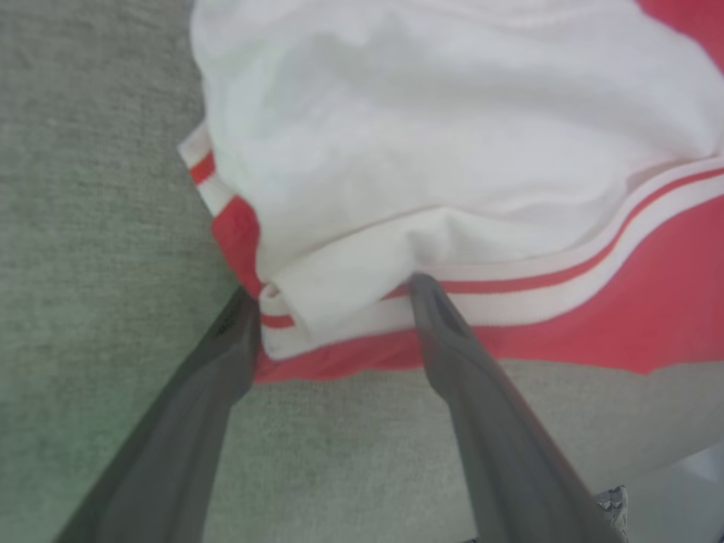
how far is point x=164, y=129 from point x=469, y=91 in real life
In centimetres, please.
7.2 centimetres
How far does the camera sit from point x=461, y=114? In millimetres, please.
95 millimetres
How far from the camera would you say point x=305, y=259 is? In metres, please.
0.088 metres
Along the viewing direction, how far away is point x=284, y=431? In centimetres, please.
10.8 centimetres
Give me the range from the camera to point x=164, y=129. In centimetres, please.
7.5 centimetres
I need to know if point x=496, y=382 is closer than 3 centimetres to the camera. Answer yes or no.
no
